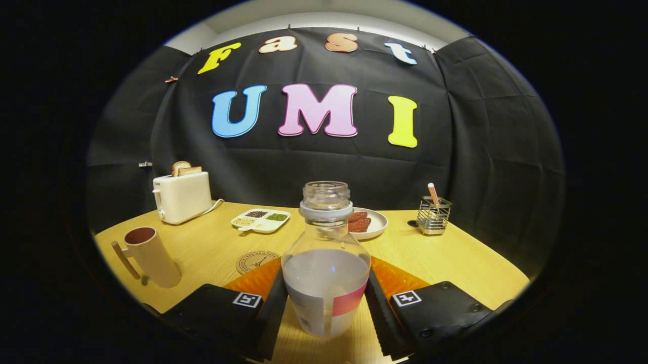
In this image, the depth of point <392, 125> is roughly 68.0 centimeters.
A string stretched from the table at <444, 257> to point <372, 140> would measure 59.9 centimeters.
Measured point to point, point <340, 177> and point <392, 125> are 37.0 centimeters apart.
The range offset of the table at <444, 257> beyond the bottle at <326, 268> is 17.4 centimeters.
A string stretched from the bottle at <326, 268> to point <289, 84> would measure 84.5 centimeters.
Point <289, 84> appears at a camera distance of 62.6 centimeters.
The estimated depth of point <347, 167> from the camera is 70.4 centimeters.
